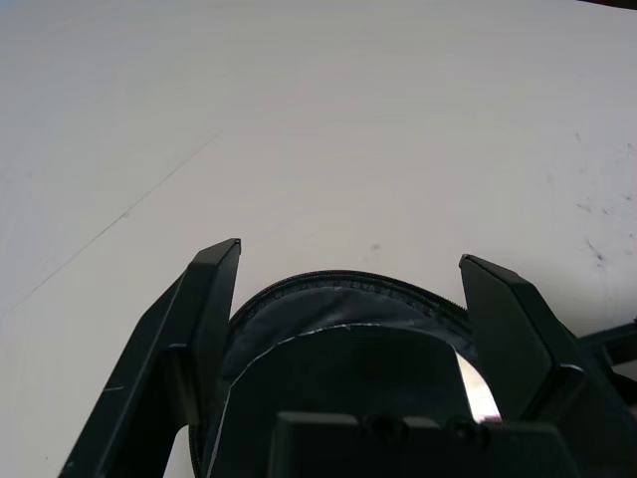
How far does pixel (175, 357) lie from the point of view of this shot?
0.078 metres.
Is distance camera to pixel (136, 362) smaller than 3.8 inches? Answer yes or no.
Yes.
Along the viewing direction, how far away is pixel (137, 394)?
0.068 metres.
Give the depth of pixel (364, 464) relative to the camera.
0.054 metres.
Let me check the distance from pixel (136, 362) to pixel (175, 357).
0.007 metres.
